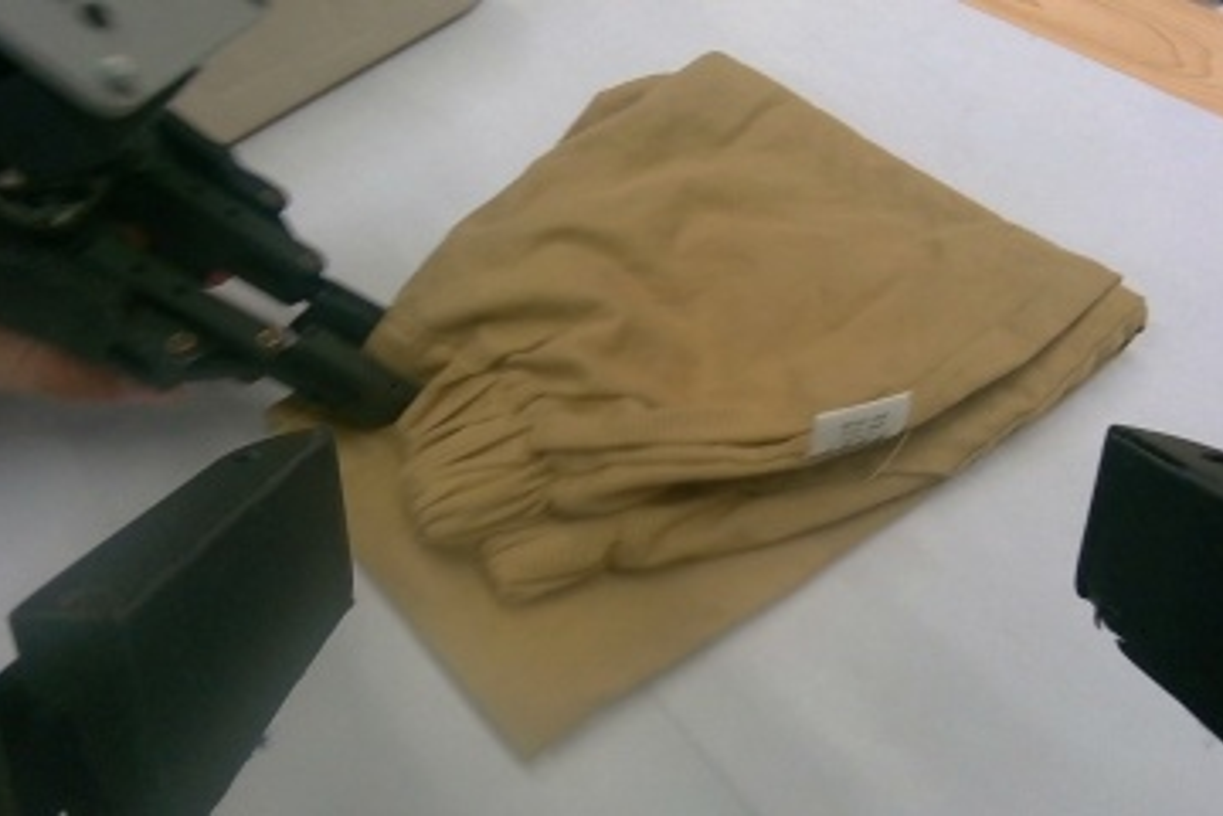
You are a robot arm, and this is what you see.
The Euclidean distance from the small white label near column 847, row 430 to the cloth near column 728, row 331 measures 62 millimeters.
For the small white label versus the cloth near column 728, row 331, closer to the camera is the small white label.
From the image, the width of the cloth near column 728, row 331 is estimated at 158 millimeters.
